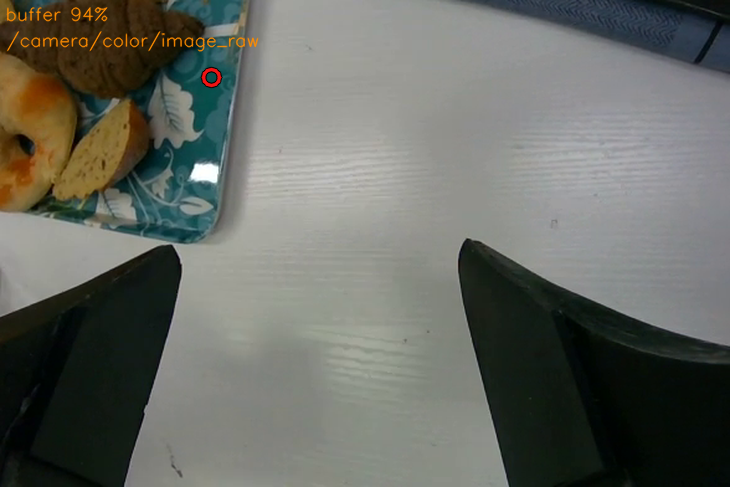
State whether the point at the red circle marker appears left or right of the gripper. left
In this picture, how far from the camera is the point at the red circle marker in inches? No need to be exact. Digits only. 13
